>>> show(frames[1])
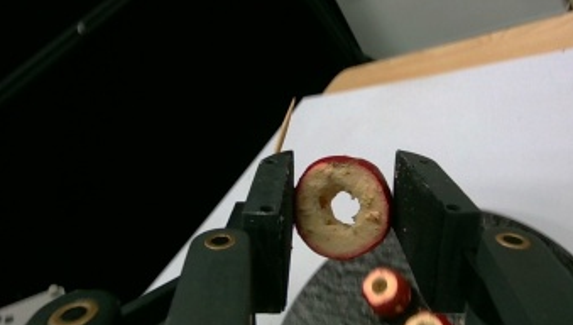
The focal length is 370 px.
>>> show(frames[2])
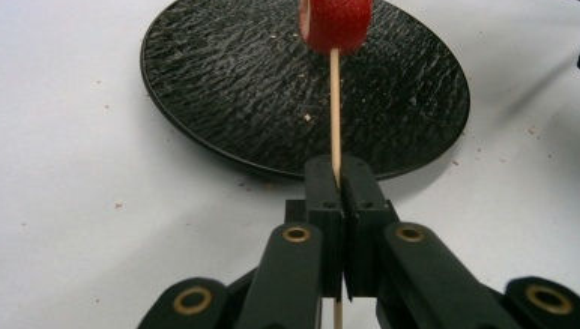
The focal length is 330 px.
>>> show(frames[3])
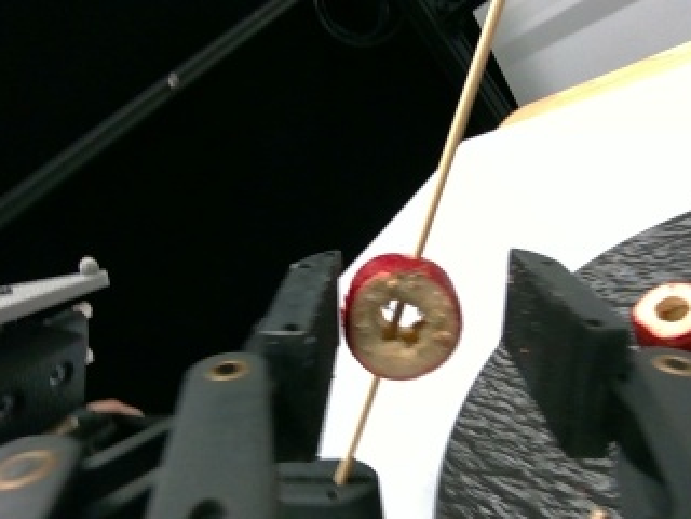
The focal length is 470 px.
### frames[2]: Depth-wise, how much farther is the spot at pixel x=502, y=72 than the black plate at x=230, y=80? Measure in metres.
About 0.065 metres further away.

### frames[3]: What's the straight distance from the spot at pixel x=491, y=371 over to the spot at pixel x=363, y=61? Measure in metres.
About 1.420 metres, straight-line.

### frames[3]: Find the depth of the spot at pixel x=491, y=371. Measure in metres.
0.202 metres.

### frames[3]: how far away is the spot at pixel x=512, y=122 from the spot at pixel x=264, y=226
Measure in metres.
Approximately 0.891 metres.

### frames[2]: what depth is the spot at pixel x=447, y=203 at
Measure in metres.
Around 0.177 metres.

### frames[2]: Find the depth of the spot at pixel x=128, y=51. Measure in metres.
Roughly 0.224 metres.

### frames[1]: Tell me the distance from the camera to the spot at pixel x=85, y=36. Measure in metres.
Close to 1.162 metres.

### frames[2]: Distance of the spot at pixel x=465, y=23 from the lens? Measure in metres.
Maybe 0.314 metres.

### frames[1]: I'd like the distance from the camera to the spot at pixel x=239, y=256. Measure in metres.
Close to 0.064 metres.

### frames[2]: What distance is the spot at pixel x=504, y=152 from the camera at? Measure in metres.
It's 0.207 metres away.

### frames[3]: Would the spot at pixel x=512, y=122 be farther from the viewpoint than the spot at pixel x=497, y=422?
yes

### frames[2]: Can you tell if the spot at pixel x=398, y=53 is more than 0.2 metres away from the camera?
yes

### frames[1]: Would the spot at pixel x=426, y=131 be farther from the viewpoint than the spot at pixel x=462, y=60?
no

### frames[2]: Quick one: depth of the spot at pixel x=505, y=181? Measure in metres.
Approximately 0.192 metres.

